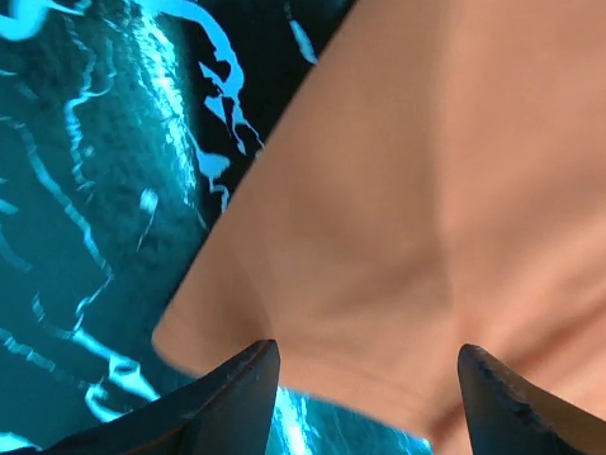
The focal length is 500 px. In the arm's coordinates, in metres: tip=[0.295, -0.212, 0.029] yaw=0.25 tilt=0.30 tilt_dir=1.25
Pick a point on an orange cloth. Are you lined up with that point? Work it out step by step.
Orange cloth: at (526, 170)
Spot straight below the gripper: (360, 319)
Error right in the picture ~ 0.050 m
Error up in the picture ~ 0.047 m
Picture right, in the arm's axes = (cos(yaw), sin(yaw)) = (cos(0.25), sin(0.25)) = (0.969, 0.247)
Picture up, in the arm's axes = (-sin(yaw), cos(yaw)) = (-0.247, 0.969)
Move = error right * picture right + error up * picture up = 0.050 * (0.969, 0.247) + 0.047 * (-0.247, 0.969) = (0.037, 0.058) m
Goal = tip + move = (0.295, -0.212) + (0.037, 0.058) = (0.332, -0.154) m
Length of the move = sqrt(0.037**2 + 0.058**2) = 0.069 m
Lined up (within 0.02 m)? 0.069 >= 0.02, so no
